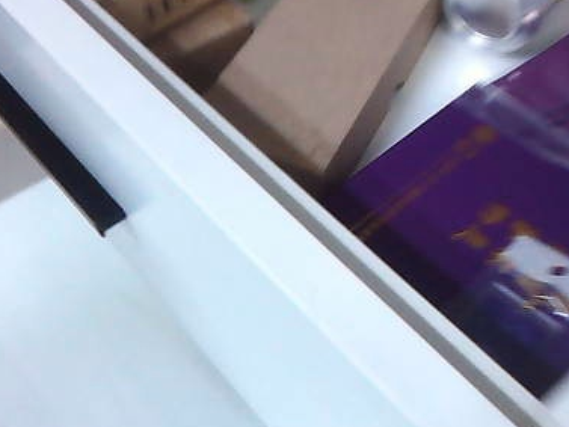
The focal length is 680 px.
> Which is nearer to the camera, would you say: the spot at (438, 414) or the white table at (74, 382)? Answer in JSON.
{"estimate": "spot at (438, 414)"}
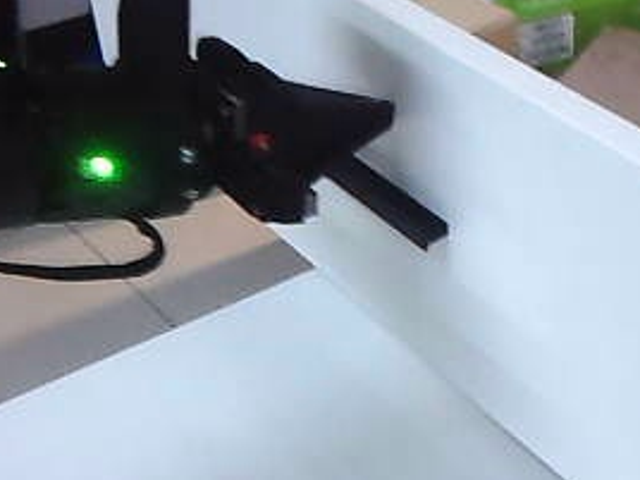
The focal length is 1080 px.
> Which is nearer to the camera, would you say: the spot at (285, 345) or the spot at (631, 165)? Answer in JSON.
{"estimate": "spot at (631, 165)"}
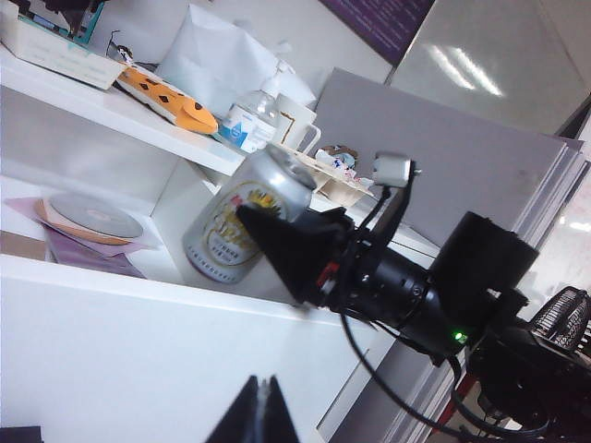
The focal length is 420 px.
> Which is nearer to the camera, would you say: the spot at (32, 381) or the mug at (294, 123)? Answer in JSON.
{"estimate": "spot at (32, 381)"}
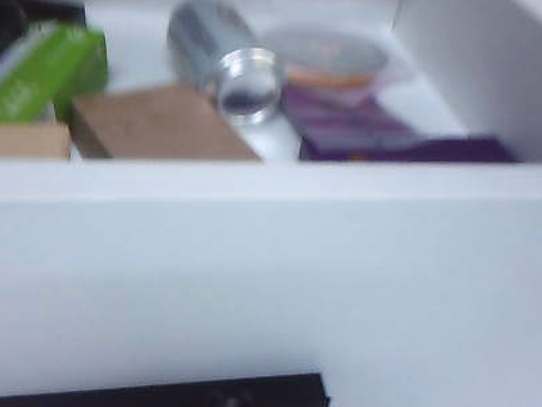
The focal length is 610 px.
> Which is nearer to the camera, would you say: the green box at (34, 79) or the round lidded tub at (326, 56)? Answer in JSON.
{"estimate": "green box"}
